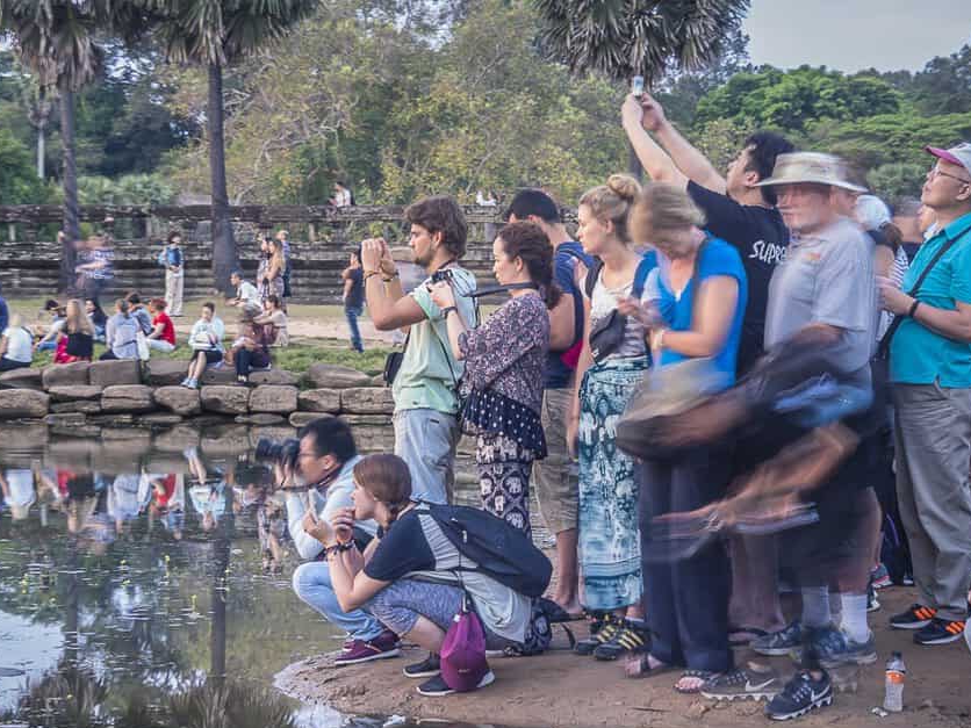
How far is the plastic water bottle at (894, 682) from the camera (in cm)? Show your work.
Opposite edges: (897, 652), (892, 713)
Actual size ≈ 22.3 cm
Size in pixels = sqrt((897 - 892)^2 + (713 - 652)^2) = 61 px
Focal length ≈ 1530 px
Depth = focal length * actual size / size in pixels = 1530 * 22.3 / 61 = 559.3 cm
